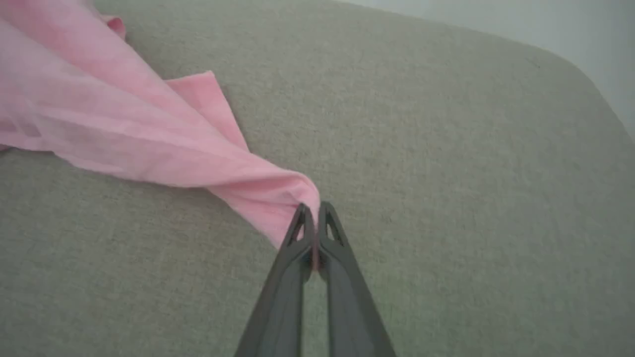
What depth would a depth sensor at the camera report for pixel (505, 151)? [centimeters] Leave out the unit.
18.9
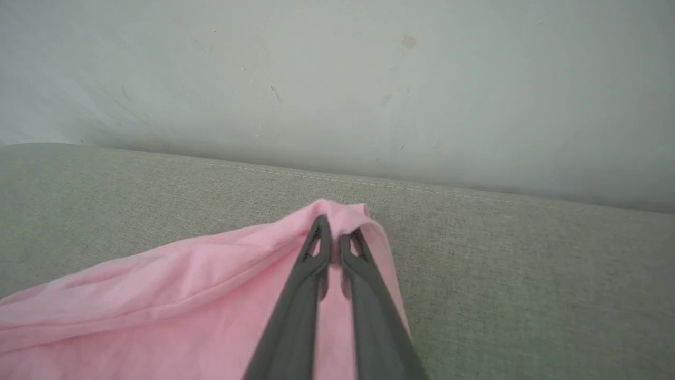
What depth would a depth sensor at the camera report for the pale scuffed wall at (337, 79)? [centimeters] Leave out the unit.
21.7
